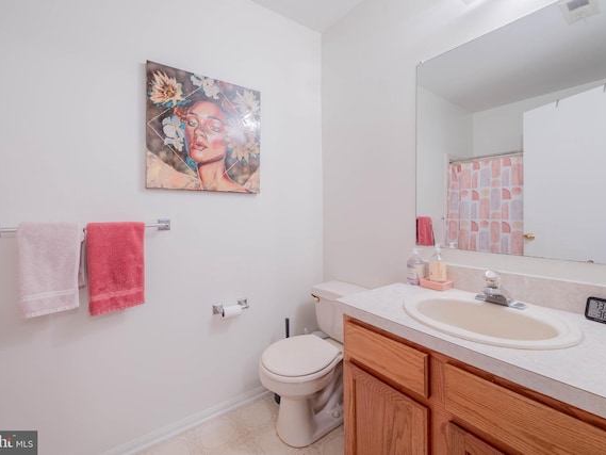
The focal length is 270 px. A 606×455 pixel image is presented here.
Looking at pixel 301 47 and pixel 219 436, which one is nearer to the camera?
pixel 219 436

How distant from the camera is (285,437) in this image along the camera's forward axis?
1.42 m

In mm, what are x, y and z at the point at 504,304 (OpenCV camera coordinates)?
(772, 294, 1037)

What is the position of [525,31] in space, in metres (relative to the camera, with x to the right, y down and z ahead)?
(0.90, -0.79, 1.09)

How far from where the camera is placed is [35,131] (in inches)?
45.5

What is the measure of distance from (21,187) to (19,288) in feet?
1.36

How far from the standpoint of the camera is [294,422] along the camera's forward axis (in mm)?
1417

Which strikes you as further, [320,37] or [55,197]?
[320,37]

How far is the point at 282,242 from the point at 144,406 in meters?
1.17

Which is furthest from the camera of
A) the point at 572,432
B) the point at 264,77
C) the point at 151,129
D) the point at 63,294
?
the point at 264,77

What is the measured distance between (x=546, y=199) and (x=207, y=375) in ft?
6.17

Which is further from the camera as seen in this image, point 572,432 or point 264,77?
point 264,77

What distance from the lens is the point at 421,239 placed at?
1.44 m

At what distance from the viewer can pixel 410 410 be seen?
2.91ft

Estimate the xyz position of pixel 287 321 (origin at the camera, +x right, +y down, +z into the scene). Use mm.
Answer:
(-105, 621, 1802)

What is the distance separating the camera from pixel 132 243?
130 cm

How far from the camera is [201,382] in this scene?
1581mm

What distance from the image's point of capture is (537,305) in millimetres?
1052

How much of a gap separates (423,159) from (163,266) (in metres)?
1.49

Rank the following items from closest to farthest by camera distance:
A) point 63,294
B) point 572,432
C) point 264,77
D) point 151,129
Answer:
1. point 572,432
2. point 63,294
3. point 151,129
4. point 264,77

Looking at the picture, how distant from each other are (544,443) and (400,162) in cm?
125

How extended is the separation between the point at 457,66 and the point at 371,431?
164cm

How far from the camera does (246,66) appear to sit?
5.57 ft
